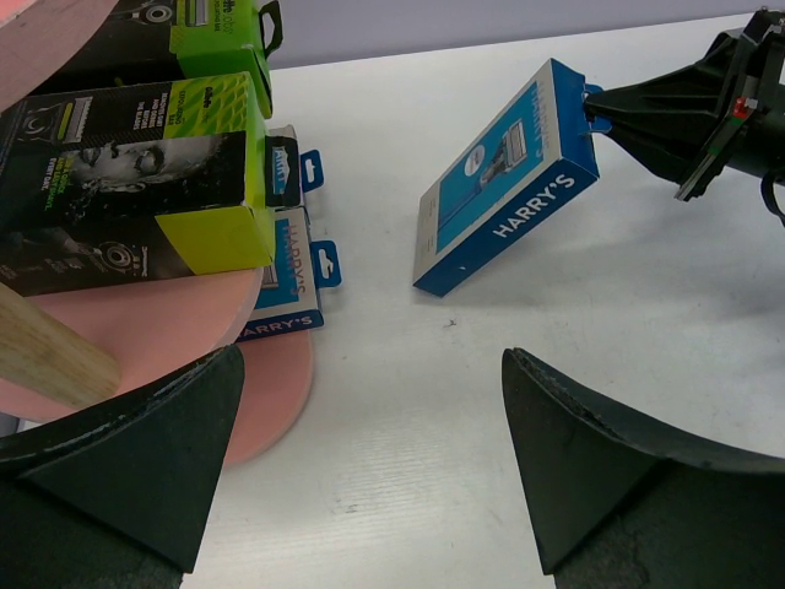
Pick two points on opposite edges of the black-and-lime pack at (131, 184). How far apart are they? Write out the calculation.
True size ≈ 10.8 cm
Endpoints: (120, 87), (142, 280)
Size in pixels = √((142 - 120)² + (280 - 87)²) = 194 px
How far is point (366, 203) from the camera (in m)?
0.539
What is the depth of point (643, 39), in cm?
65.6
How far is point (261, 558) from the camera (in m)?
0.376
